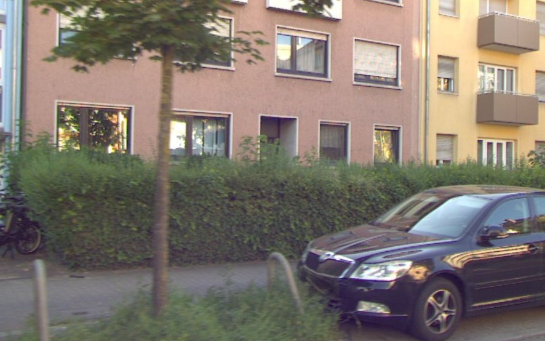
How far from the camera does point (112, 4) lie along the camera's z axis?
203 inches

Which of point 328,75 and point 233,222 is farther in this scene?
point 328,75

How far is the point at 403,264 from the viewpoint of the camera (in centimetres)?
604

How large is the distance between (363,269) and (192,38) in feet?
9.02

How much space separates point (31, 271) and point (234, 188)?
3.26m

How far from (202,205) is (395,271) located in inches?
174

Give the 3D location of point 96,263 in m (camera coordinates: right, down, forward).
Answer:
(-2.60, 1.31, 8.92)

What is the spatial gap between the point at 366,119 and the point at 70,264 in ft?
44.3

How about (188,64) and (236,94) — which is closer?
(188,64)

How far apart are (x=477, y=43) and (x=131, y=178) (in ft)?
58.5

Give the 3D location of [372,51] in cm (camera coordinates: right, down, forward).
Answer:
(345, -395, 2088)

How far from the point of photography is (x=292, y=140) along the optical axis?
1919 cm

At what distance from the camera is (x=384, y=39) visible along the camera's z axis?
21.0 m

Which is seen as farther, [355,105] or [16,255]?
[355,105]

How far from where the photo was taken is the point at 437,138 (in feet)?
73.5

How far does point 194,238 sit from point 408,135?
13.7 metres

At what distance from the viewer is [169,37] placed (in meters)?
5.14

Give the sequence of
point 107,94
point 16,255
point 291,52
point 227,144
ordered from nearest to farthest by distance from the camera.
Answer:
point 16,255
point 107,94
point 227,144
point 291,52

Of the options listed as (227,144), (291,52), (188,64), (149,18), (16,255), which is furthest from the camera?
(291,52)

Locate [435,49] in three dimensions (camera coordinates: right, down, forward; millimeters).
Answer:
(5955, -4241, 22087)

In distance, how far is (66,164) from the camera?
875 centimetres

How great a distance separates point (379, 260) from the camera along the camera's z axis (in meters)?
5.85

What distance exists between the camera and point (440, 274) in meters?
6.26
